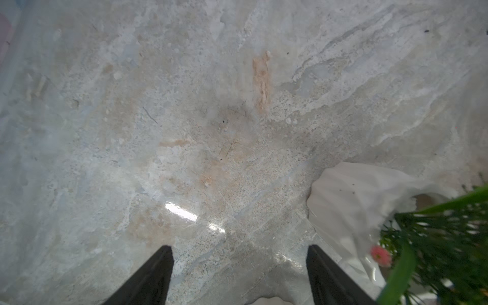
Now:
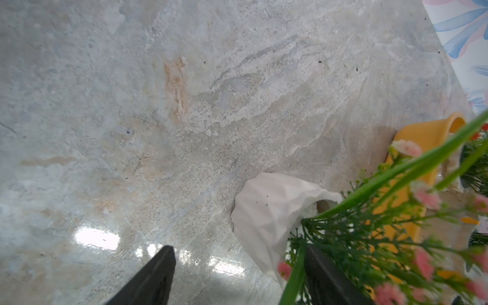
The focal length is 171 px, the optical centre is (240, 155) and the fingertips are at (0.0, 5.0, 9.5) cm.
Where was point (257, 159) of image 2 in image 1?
[337, 148]
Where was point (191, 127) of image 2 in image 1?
[272, 116]
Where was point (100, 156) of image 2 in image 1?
[204, 140]
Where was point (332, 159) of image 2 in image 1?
[437, 152]
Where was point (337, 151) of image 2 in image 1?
[446, 142]
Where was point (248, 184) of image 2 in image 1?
[327, 172]
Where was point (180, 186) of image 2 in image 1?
[261, 169]
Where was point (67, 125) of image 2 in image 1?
[185, 116]
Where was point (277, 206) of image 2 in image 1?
[367, 195]
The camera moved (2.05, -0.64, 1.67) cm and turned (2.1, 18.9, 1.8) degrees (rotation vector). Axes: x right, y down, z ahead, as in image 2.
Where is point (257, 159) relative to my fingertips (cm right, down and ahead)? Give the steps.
Match in image 1: (337, 148)
Lens distortion: small
With the camera's turn undone = (337, 148) rotated by (-2.1, -18.9, -1.8) degrees = (272, 153)
Disparity in x = 272 - 257 = 15 px
Pixels from centre = 272 - 240 = 32 px
Depth = (focal length * move right - pixels from centre * move ahead) / disparity = (171 * 2.05 - 32 * 1.67) / 15 = (350.55 - 53.44) / 15 = 297.11 / 15 = 19.8 cm
Right of the camera = (x - centre x) * depth / focal length = (257 - 240) * 19.8 / 171 = 2.0 cm
Down from the camera = (y - centre y) * depth / focal length = (159 - 155) * 19.8 / 171 = 0.5 cm
From the fingertips = (right, down, depth) - fingertips = (2.0, 0.5, 19.8) - (0.0, 5.0, 9.5) = (2.0, -4.5, 10.3) cm
Would closing now pinch that exact spot? no
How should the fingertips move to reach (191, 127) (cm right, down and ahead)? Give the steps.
Match in image 1: (272, 116)
Lens distortion: small
With the camera's turn undone = (272, 116) rotated by (-2.1, -18.9, -1.8) degrees = (214, 123)
Disparity in x = 214 - 191 = 23 px
Pixels from centre = 214 - 240 = -26 px
Depth = (focal length * move right - pixels from centre * move ahead) / disparity = (171 * 2.05 - (-26) * 1.67) / 23 = (350.55 - (-43.42)) / 23 = 393.97 / 23 = 17.1 cm
Right of the camera: about -4.9 cm
Down from the camera: about -2.6 cm
From the fingertips = (right, down, depth) - fingertips = (-4.9, -2.6, 17.1) - (0.0, 5.0, 9.5) = (-4.9, -7.6, 7.6) cm
Would closing now pinch that exact spot? no
